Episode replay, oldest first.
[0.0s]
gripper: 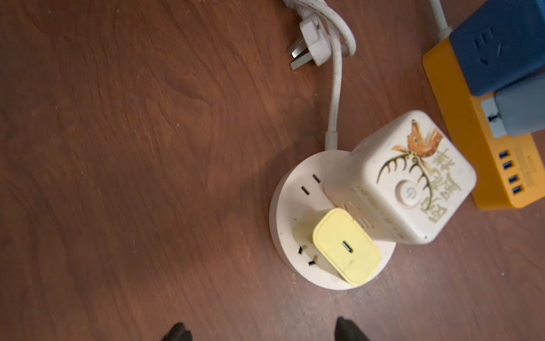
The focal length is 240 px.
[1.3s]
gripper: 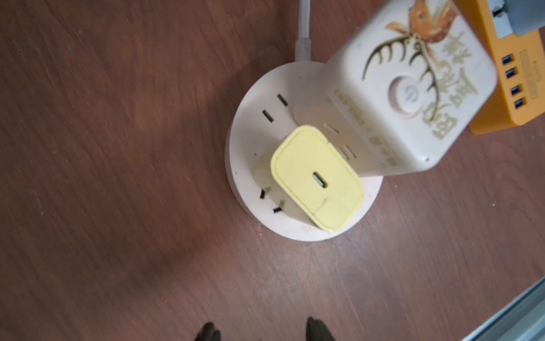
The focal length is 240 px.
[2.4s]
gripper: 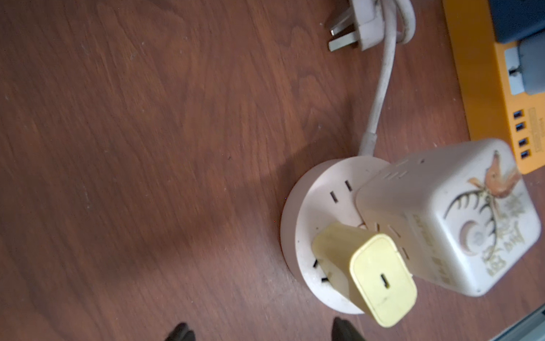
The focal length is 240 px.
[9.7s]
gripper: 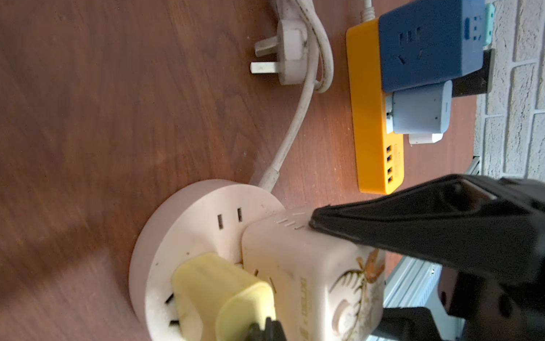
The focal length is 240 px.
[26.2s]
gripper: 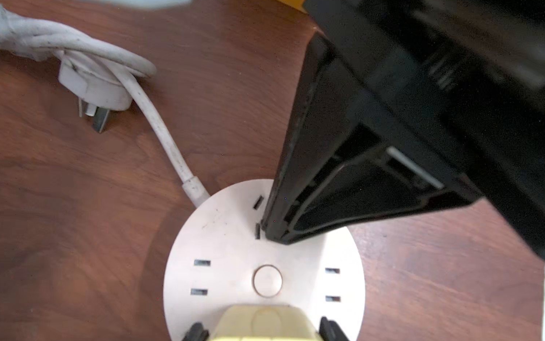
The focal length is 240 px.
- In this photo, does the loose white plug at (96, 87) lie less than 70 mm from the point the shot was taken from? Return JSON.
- {"value": false}
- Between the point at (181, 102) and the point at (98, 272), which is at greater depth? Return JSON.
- {"value": "point at (181, 102)"}
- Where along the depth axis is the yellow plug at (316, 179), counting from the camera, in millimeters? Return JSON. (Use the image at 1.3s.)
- {"value_mm": 108}
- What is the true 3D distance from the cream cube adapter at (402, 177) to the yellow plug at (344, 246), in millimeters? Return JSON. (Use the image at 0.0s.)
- {"value_mm": 48}
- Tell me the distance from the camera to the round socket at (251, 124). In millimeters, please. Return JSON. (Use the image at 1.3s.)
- {"value_mm": 145}
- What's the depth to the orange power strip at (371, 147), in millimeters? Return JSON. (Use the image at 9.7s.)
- {"value_mm": 248}
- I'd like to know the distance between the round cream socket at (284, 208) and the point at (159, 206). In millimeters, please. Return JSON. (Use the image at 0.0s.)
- {"value_mm": 101}
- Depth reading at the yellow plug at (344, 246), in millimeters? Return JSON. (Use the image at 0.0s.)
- {"value_mm": 139}
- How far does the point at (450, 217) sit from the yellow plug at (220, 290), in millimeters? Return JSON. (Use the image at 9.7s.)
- {"value_mm": 94}
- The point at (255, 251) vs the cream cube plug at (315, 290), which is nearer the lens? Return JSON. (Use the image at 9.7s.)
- {"value": "cream cube plug at (315, 290)"}
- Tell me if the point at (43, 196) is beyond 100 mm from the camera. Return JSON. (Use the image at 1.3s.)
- {"value": true}
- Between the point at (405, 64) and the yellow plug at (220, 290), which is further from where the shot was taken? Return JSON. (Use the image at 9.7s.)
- {"value": "point at (405, 64)"}
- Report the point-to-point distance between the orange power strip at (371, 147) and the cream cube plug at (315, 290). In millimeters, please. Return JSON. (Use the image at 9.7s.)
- {"value_mm": 182}
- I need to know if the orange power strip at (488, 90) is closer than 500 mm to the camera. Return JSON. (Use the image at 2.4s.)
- {"value": true}
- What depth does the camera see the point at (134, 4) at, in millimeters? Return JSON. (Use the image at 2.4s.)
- {"value_mm": 157}
